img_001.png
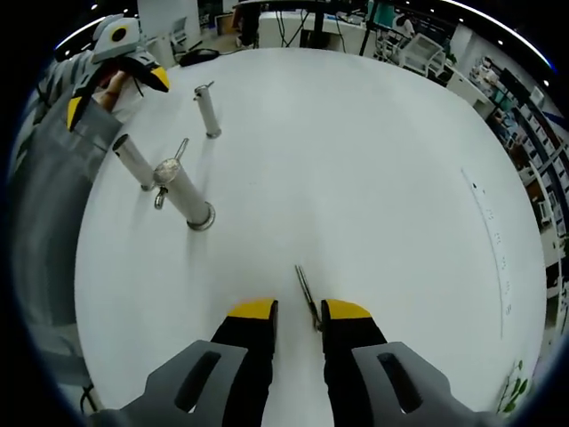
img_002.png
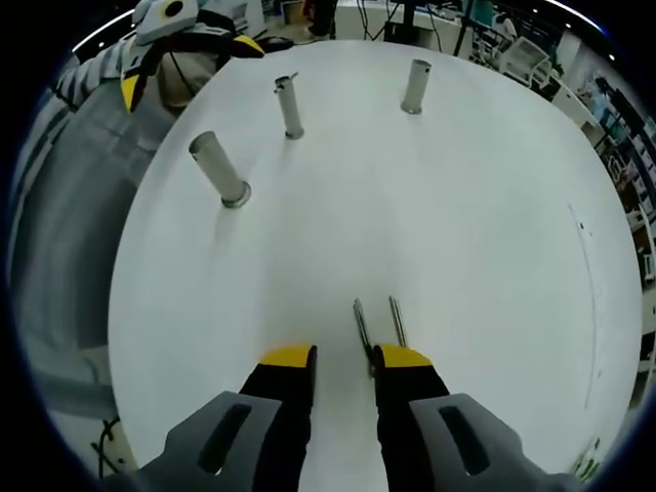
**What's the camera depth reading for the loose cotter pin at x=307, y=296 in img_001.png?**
12.6 cm

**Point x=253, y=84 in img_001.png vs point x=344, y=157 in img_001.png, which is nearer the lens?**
point x=344, y=157 in img_001.png

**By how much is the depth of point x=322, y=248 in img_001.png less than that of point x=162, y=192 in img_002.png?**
2.7 cm

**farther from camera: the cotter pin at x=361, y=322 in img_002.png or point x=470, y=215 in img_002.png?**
point x=470, y=215 in img_002.png

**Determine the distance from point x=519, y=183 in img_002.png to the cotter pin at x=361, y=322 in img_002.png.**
22.1 cm

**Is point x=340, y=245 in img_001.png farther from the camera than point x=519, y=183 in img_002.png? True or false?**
false

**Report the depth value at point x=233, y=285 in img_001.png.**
12.6 cm

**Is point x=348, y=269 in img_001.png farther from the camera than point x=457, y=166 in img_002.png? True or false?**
false

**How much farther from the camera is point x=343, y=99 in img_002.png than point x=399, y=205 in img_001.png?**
4.3 cm

